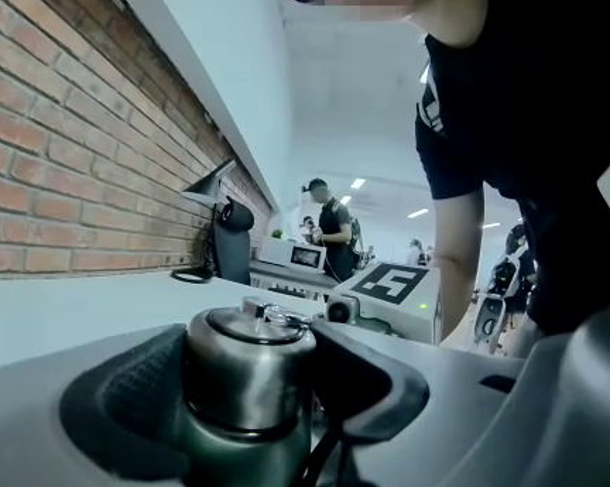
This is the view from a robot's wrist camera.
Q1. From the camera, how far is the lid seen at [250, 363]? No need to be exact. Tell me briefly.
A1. Somewhere near 8 cm.

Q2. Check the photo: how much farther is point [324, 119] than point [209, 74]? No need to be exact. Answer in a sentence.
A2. My estimate is 226 cm.

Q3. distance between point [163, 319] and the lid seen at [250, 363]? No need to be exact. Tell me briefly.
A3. About 37 cm apart.

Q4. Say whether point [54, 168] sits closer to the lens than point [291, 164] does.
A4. Yes

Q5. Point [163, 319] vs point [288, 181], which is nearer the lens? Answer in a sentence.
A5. Point [163, 319] is closer to the camera.

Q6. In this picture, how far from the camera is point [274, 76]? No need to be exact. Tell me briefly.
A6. Roughly 131 cm from the viewpoint.

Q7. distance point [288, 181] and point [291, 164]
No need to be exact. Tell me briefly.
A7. About 24 cm.

